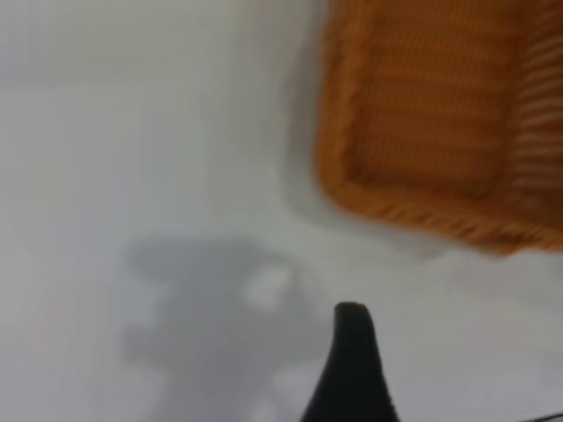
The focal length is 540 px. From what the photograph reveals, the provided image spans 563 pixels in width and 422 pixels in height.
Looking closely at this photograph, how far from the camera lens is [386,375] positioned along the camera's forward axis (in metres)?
0.423

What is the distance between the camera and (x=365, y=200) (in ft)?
1.100

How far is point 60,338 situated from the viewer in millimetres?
395

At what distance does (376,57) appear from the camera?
42.1 cm

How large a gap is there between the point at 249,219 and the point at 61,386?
0.182 meters

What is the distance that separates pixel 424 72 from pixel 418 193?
0.102 m

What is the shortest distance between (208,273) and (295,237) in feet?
0.239

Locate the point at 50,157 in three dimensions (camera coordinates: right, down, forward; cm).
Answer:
(-17.6, -4.4, 40.3)

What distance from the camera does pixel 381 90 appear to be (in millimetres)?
421

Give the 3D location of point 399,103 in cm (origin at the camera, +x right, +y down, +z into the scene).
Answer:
(8.8, -8.9, 42.2)

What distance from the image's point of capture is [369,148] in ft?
1.372

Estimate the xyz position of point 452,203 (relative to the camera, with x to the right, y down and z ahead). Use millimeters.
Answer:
(116, -10, 380)

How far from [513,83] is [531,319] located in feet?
0.625

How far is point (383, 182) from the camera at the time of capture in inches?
16.38

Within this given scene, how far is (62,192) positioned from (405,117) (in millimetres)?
267

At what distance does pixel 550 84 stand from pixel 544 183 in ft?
0.234

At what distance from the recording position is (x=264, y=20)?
1.413 ft

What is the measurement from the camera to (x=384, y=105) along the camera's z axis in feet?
1.380
